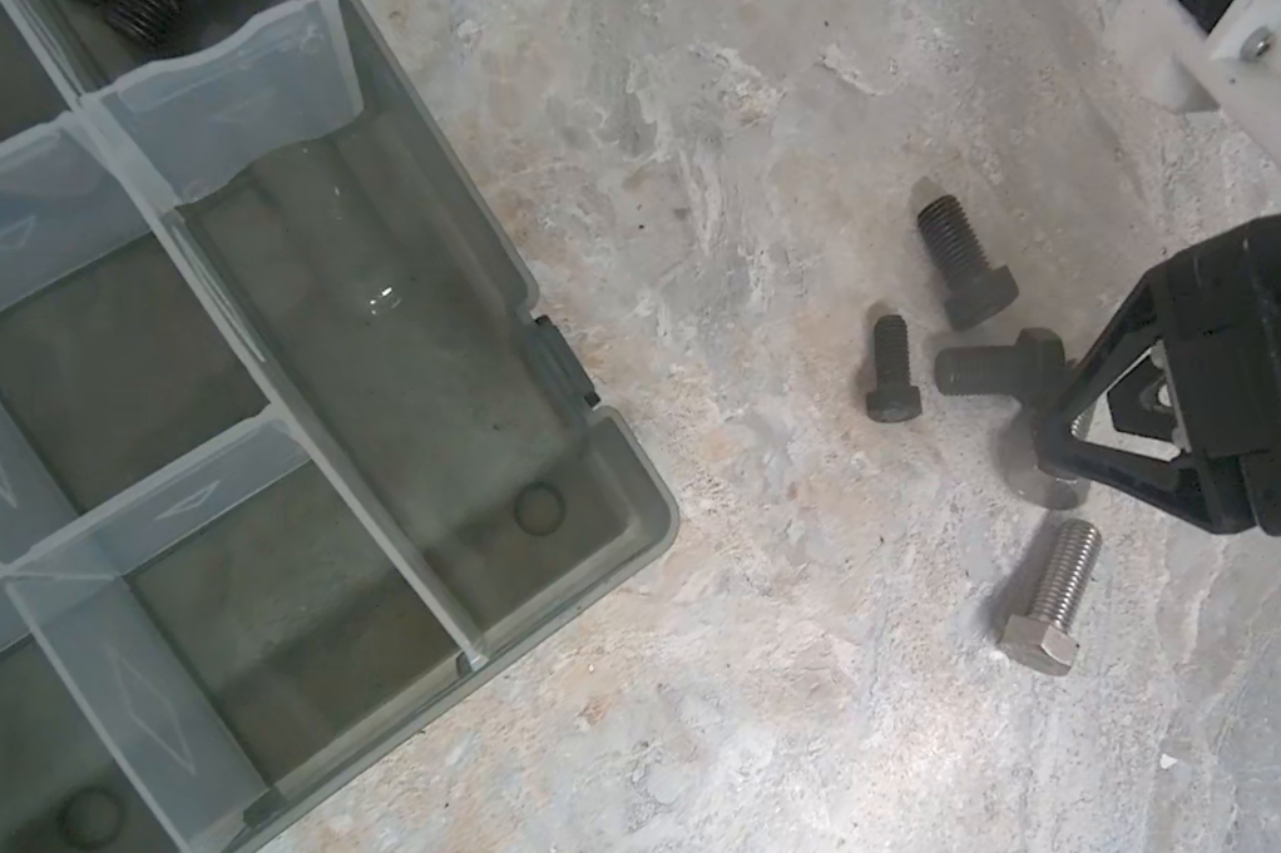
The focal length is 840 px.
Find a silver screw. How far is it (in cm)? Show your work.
Position in the image: (1035, 638)
Edge pixels: (1028, 666), (1097, 529)
Size in pixels = √((1097 − 1028)² + (666 − 529)²) = 153 px
Real size ≈ 5.2 cm
Distance from the camera = focal length × real size ÷ size in pixels = 840 × 5.2 ÷ 153 = 28.5 cm
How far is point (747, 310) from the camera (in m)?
0.284
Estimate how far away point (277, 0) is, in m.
0.248
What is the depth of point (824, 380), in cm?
29.0
